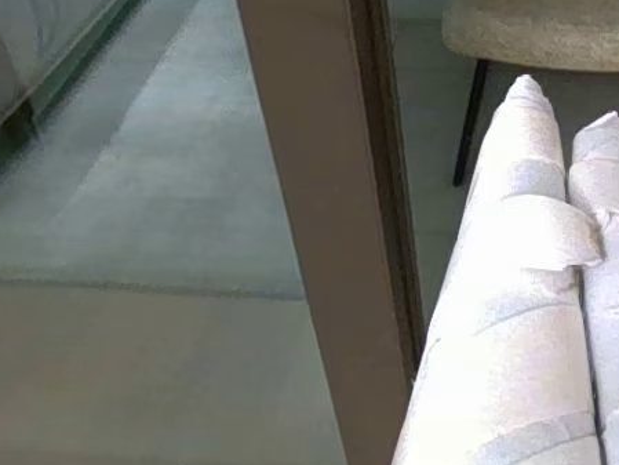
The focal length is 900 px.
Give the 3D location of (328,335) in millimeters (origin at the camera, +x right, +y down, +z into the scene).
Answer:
(22, 103, 912)

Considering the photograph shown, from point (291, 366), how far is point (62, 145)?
1.079 feet

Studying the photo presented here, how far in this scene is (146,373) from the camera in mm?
1068

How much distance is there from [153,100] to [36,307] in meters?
0.350

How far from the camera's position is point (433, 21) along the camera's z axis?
2.421 metres

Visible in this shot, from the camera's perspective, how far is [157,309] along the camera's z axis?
97.8cm

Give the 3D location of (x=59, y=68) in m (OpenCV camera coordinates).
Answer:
(-0.196, -0.133, 0.780)

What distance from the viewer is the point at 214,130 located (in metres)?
0.779

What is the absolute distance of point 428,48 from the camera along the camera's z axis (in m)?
2.326

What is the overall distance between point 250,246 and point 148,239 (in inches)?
3.99

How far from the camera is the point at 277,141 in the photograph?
0.754 m

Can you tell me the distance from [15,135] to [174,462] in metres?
0.525

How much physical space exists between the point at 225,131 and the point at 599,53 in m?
1.049

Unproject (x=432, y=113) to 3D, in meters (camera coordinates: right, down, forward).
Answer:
(0.295, -0.280, 2.136)

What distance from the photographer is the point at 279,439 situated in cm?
110.8

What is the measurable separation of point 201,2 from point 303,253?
252 millimetres

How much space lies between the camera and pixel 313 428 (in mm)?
1070

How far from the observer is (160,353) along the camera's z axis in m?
1.035
